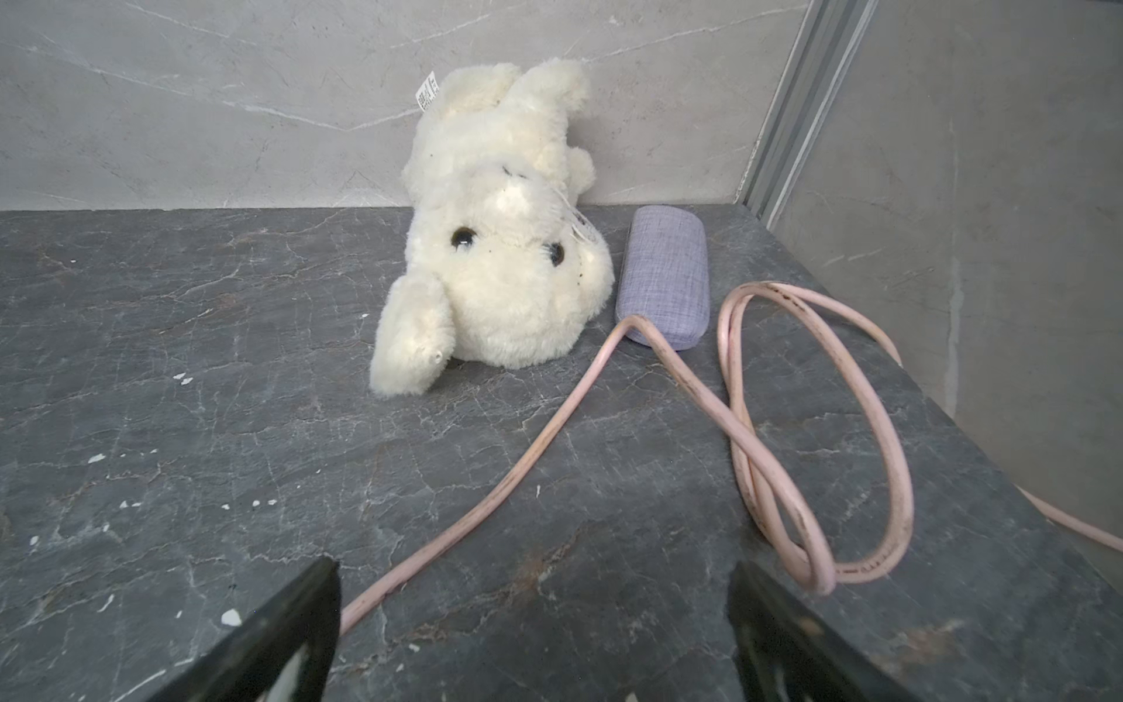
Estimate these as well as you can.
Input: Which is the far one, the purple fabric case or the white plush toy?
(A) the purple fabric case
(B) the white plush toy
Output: A
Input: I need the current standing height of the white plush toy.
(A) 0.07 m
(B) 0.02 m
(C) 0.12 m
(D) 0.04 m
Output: C
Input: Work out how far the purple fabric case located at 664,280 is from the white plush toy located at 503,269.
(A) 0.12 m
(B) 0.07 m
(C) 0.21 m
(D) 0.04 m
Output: A
